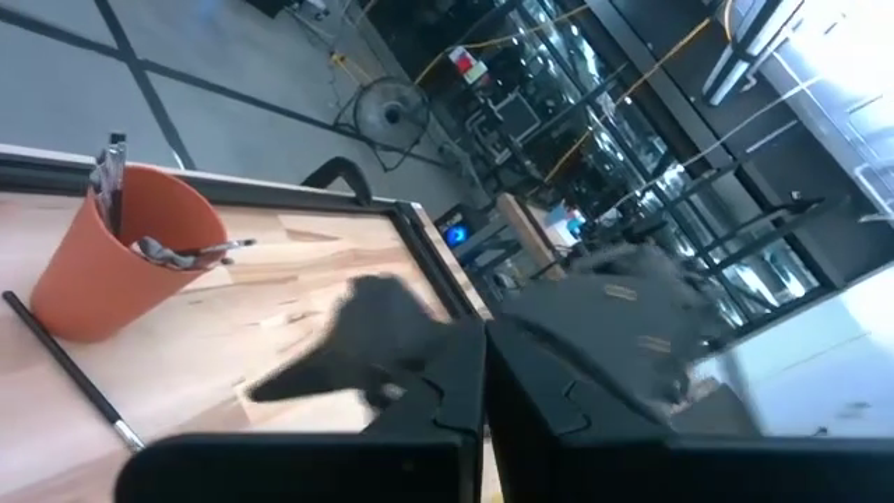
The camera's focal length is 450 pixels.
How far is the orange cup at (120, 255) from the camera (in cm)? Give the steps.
Actual size ≈ 7.4 cm
Endpoints: (84, 201), (154, 306)
Size in the image = √((154 − 84)² + (306 − 201)²) = 126 px
Distance from the camera = focal length × actual size / size in the image = 450 × 7.4 / 126 = 26.4 cm
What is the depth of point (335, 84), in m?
3.684
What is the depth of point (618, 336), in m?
0.185
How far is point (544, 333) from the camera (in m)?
0.180
